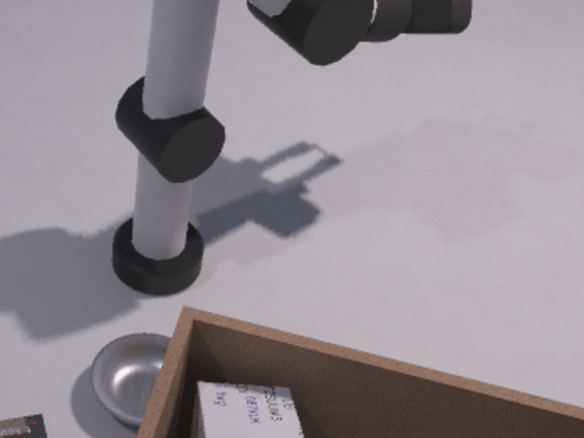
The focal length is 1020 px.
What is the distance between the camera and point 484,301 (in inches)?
43.04

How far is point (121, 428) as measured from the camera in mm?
900

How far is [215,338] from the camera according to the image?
2.388 ft

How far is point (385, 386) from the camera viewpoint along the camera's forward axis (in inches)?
28.67

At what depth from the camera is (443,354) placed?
3.379ft

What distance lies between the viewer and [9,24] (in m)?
1.335
